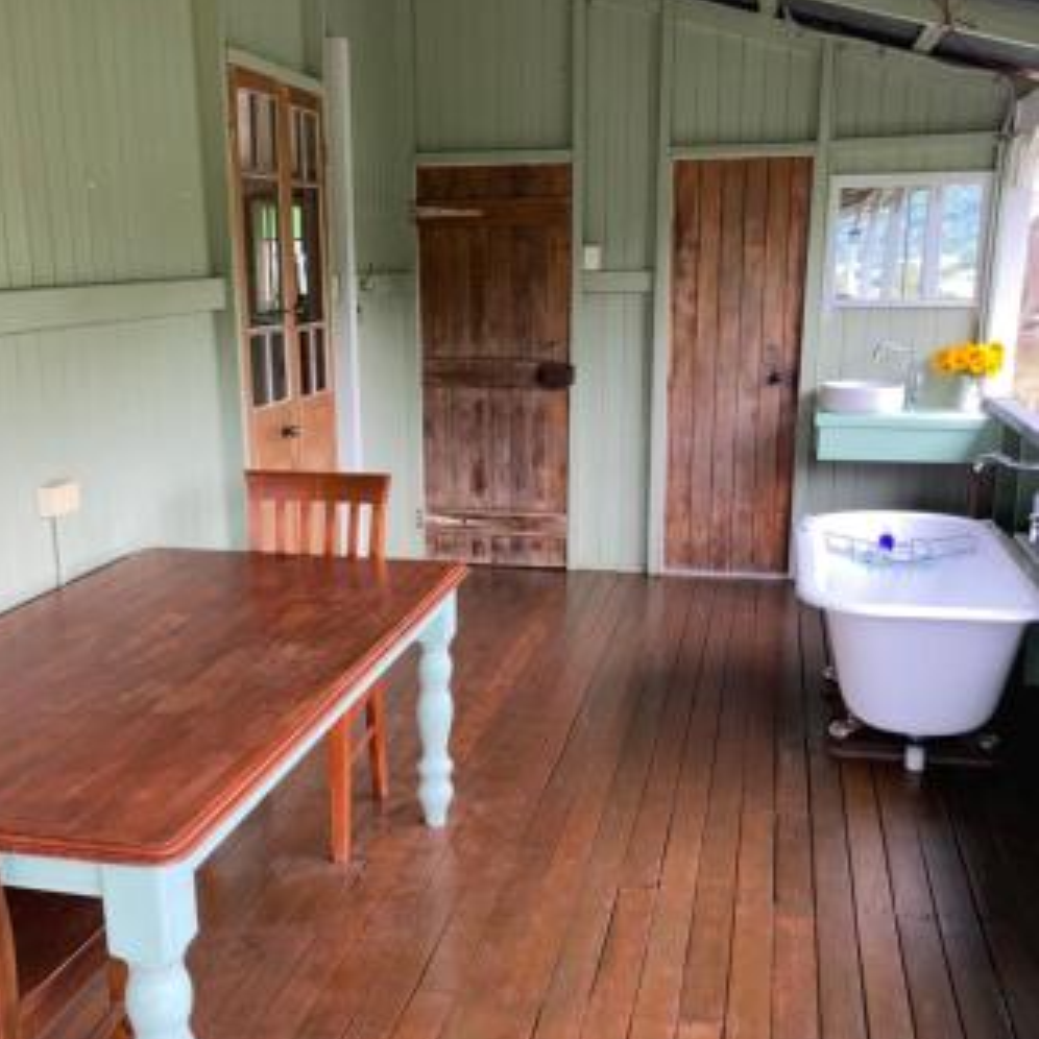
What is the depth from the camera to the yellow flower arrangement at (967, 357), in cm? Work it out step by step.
Edges: (929, 358), (1005, 360)
Actual size across the view ≈ 33.2 cm
Apparent size = sqrt((1005 - 929)^2 + (360 - 358)^2) = 76 px
Focal length ≈ 1200 px
Depth = focal length * actual size / apparent size = 1200 * 33.2 / 76 = 524.2 cm
